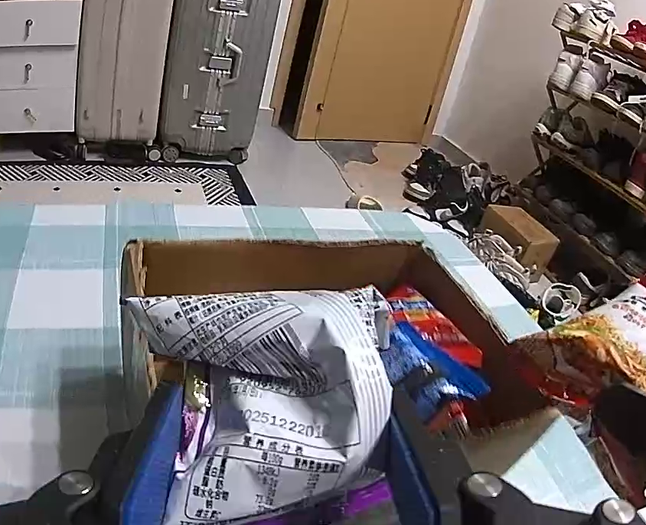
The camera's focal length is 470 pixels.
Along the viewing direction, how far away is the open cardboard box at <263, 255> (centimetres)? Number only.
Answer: 30.1
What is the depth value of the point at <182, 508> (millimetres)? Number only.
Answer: 96
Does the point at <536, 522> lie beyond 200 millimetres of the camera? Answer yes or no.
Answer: No.
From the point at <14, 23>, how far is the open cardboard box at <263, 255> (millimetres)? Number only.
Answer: 1513
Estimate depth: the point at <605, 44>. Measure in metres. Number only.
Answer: 1.335
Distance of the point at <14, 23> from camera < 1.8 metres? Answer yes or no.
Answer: Yes.
